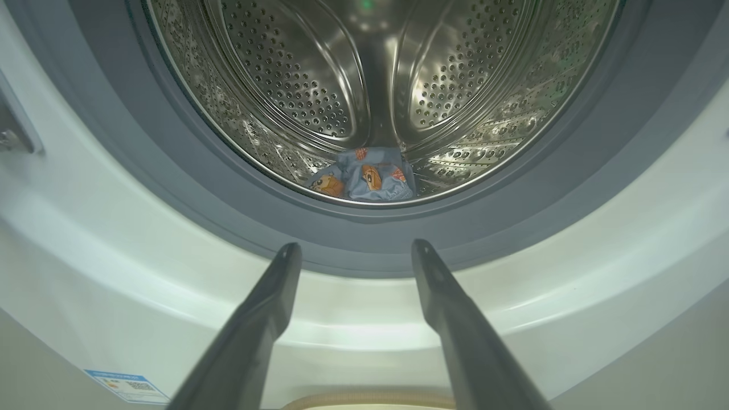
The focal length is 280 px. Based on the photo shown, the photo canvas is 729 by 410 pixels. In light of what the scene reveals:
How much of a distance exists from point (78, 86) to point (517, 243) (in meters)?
0.26

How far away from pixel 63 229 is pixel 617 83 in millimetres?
344

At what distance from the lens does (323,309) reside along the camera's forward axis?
0.757 feet

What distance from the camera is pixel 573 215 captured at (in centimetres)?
17.5

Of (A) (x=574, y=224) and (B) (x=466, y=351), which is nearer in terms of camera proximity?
(B) (x=466, y=351)

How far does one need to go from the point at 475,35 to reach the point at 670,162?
13.06 inches

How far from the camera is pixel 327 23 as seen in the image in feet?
1.28

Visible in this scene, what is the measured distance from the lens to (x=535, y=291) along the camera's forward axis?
224 millimetres

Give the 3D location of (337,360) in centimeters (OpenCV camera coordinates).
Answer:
(-2.5, 14.7, 25.3)

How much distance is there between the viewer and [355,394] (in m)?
0.28

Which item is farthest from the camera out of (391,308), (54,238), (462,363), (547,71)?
(547,71)

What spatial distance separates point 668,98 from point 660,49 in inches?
1.07

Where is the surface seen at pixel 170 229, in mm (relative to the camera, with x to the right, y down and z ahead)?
(-121, 18, 170)

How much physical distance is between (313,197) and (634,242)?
245mm

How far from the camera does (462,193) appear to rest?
236mm

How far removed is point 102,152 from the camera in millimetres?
136

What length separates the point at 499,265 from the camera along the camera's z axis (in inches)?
8.26

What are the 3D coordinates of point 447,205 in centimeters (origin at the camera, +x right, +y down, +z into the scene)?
(6.9, 0.5, 23.2)

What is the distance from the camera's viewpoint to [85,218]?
0.16m

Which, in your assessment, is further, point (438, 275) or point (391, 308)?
point (391, 308)

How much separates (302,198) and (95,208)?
0.430ft

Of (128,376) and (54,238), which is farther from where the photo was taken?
(128,376)

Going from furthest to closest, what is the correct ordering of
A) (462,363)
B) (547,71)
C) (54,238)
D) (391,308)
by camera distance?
1. (547,71)
2. (391,308)
3. (54,238)
4. (462,363)
